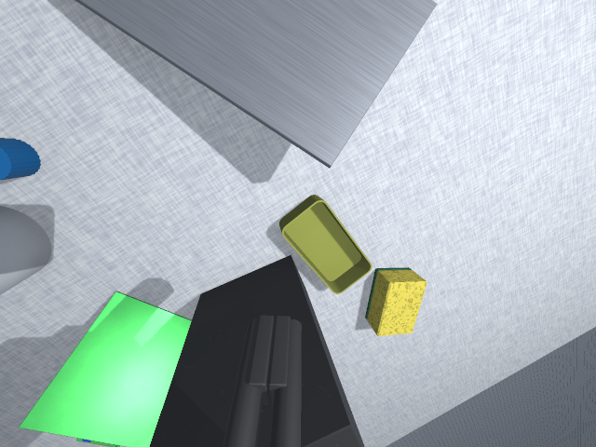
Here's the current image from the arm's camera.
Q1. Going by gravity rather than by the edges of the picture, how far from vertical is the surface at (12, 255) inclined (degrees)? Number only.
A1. 1

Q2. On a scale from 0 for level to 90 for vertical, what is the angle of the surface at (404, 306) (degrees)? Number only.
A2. 0

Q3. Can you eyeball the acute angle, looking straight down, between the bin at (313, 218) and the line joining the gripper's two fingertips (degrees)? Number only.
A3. 51

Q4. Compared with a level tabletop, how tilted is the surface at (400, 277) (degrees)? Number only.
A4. 89

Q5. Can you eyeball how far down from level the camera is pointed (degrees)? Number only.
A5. 68

